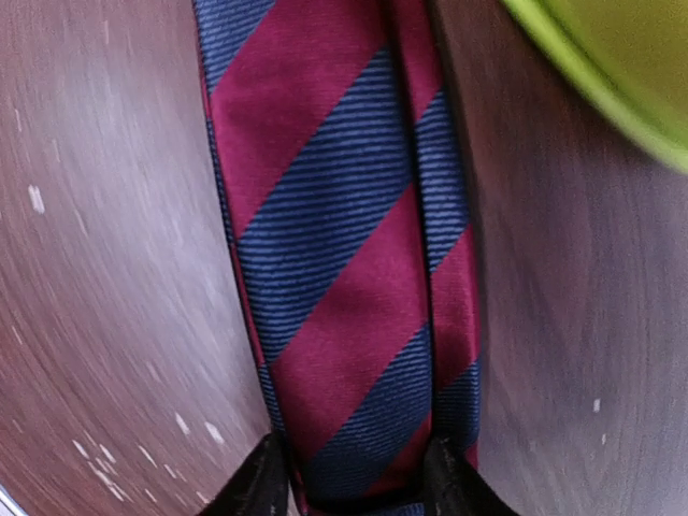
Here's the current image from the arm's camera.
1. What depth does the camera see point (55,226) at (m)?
0.075
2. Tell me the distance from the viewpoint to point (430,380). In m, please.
0.081
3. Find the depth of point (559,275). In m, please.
0.084
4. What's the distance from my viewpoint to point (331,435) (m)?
0.080
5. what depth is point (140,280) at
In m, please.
0.079
